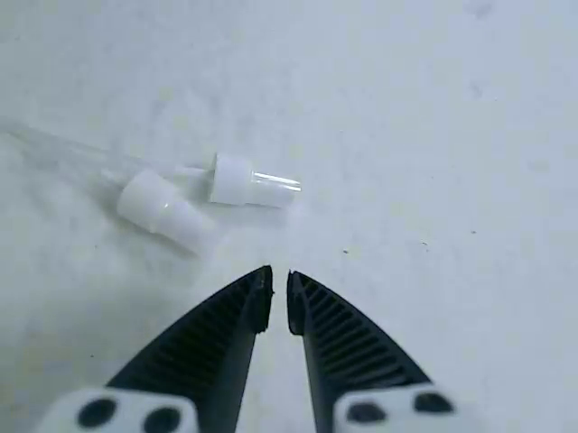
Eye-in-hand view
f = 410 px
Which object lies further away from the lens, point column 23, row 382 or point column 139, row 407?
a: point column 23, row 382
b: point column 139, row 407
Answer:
a
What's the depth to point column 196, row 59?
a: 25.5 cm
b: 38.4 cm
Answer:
a
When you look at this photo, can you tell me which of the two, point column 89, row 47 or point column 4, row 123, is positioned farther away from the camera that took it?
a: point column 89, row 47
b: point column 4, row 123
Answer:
a
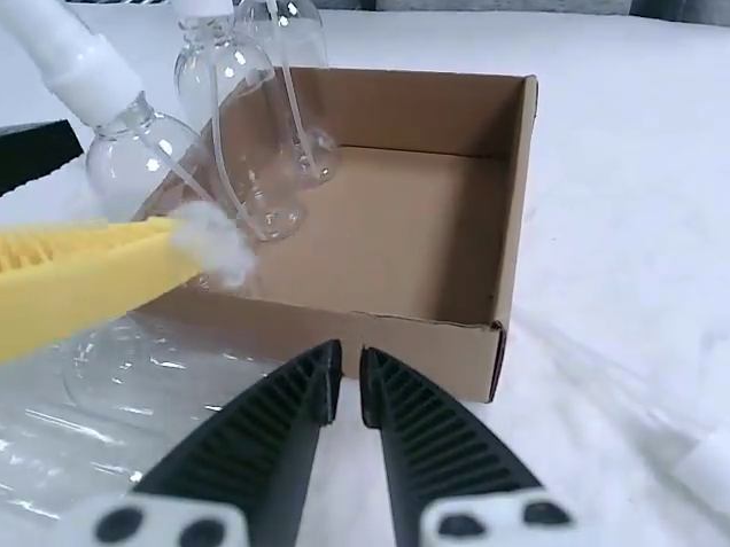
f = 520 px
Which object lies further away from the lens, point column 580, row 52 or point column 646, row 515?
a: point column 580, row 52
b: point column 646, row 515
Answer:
a
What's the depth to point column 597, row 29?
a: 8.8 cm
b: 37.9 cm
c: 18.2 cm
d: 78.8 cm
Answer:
b
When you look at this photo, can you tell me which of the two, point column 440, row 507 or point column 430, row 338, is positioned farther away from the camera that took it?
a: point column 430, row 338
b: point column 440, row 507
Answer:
a
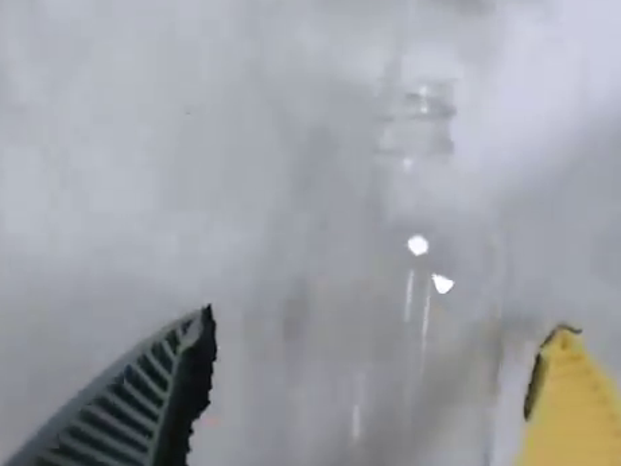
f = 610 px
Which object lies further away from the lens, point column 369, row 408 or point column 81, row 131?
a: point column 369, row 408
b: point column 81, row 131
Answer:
a
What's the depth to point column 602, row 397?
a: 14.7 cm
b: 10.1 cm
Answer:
b
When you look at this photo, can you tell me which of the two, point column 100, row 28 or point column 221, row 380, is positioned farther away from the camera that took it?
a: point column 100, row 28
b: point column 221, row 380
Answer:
b
